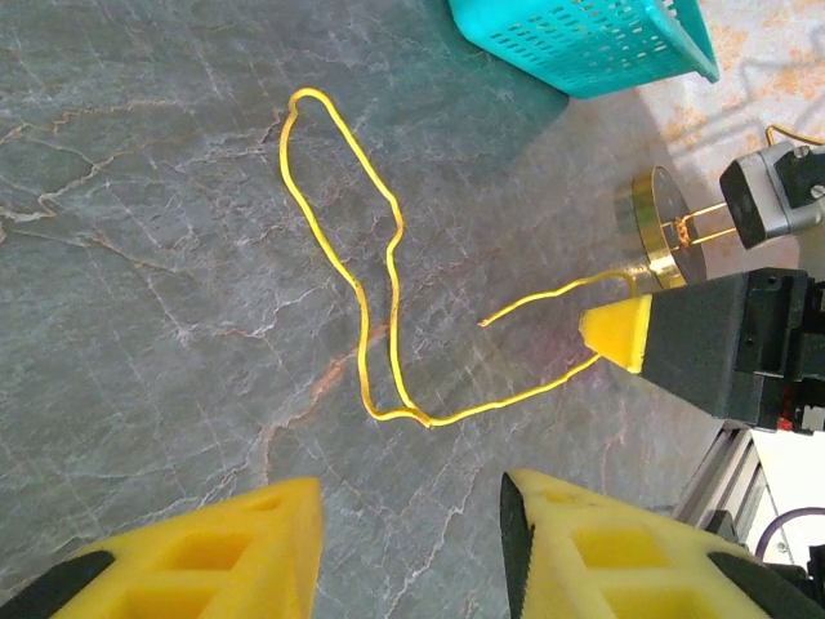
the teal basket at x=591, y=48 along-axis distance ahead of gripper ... 31.8 cm.
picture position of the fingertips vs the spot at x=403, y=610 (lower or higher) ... Higher.
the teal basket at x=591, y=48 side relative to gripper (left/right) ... Right.
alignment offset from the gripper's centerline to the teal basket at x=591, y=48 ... Right by 12.0 cm, then up by 8.4 cm.
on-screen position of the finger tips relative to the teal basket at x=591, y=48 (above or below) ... Below.
